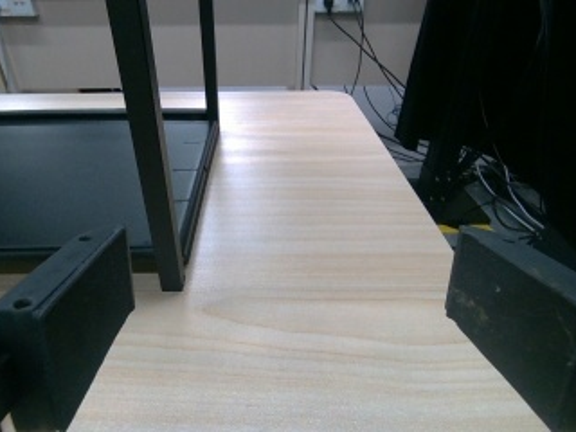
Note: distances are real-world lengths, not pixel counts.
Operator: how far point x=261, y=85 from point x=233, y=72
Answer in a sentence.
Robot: The distance of point x=261, y=85 from point x=233, y=72 is about 0.11 m.
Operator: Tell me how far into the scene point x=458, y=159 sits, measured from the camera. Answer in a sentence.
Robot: The depth at point x=458, y=159 is 1.06 m.
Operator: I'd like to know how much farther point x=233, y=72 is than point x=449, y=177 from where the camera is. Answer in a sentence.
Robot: Relative to point x=449, y=177, point x=233, y=72 is further back by 0.31 m.
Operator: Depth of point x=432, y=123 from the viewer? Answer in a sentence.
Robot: Relative to the camera, point x=432, y=123 sits at a depth of 1.16 m.
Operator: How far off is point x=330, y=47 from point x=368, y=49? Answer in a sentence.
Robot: The distance of point x=368, y=49 from point x=330, y=47 is about 0.14 m.
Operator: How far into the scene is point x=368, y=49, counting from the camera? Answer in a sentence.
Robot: Point x=368, y=49 is at a depth of 1.41 m.
